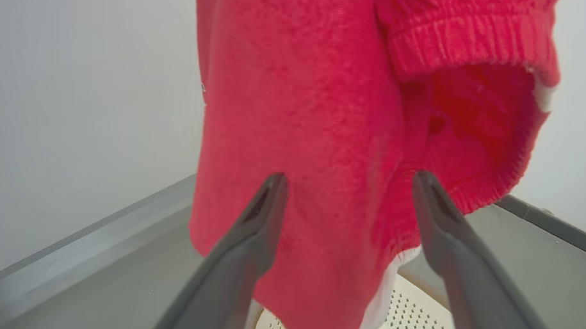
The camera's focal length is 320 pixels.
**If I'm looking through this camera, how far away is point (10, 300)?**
roughly 28.7 in

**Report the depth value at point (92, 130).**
roughly 27.6 in

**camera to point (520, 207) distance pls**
roughly 28.2 in

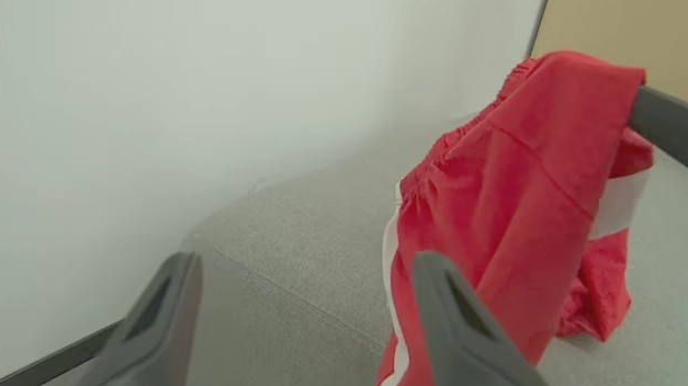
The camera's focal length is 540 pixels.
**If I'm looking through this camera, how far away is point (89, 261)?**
roughly 32.5 in

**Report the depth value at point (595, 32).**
roughly 72.4 in

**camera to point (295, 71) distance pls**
roughly 42.3 in

